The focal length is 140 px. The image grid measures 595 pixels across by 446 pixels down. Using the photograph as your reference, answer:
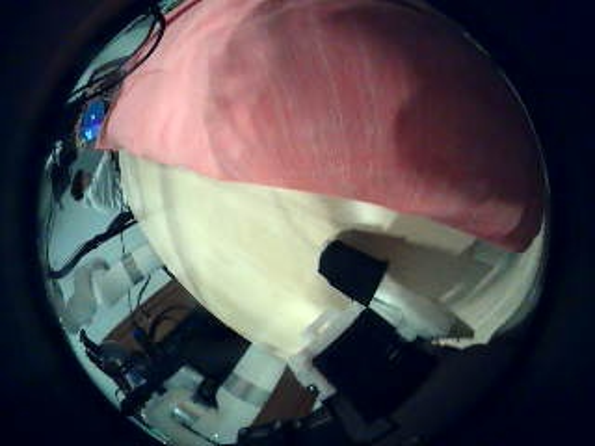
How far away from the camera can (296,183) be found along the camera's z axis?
0.174 ft

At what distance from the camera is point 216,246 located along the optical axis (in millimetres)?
97

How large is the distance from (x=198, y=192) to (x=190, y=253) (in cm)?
9.1

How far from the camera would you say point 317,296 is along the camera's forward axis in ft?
0.24

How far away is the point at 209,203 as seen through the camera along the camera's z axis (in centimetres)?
8.1

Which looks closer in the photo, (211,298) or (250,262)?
(250,262)

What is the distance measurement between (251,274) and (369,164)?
0.303ft

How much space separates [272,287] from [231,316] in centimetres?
14.8

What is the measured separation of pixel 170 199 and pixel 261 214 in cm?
11.5

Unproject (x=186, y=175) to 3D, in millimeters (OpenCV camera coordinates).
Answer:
(-75, -31, 82)

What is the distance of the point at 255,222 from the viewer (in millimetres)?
70

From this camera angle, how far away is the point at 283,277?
7.9cm

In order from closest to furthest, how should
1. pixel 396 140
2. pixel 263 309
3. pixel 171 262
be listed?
pixel 396 140, pixel 263 309, pixel 171 262

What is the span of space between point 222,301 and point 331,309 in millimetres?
150

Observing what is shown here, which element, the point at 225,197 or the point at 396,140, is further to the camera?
the point at 225,197

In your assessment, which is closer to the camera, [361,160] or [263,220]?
[361,160]

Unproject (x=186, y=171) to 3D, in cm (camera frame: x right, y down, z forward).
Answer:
(-7.4, -3.3, 8.0)

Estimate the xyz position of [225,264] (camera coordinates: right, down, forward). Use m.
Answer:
(-0.054, 0.037, 0.103)

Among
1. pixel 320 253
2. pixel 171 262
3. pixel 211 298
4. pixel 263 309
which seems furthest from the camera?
pixel 171 262

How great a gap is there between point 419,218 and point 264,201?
2.47 inches

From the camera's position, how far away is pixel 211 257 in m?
0.11

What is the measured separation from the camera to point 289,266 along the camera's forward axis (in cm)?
7.3

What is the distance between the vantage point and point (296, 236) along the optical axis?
0.207 feet
